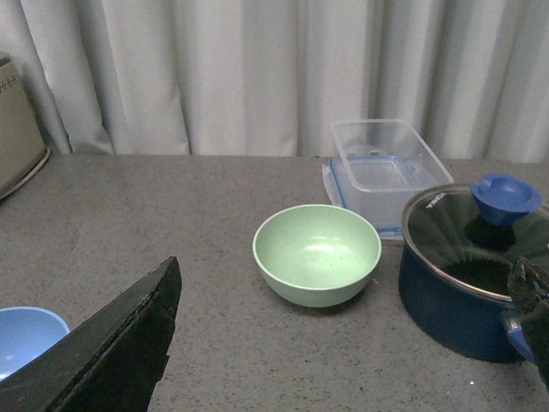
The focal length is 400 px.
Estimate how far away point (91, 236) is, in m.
0.523
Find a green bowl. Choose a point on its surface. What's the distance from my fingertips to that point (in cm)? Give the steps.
Where the fingertips would meet: at (336, 266), depth ≈ 10.0 cm
Green bowl: at (316, 251), depth ≈ 47.8 cm
Forward = object depth − fingertip depth = 47.8 − 10.0 = 37.8 cm
Right of the fingertips ≈ 0.7 cm
Down from the fingertips ≈ 6.7 cm
Straight-line distance = √(forward² + right² + down²) = √(37.8² + 0.7² + 6.7²) = 38.4 cm
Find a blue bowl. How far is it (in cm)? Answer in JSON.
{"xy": [19, 332], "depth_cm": 35.3}
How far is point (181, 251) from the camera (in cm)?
49.6
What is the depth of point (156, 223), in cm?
54.6
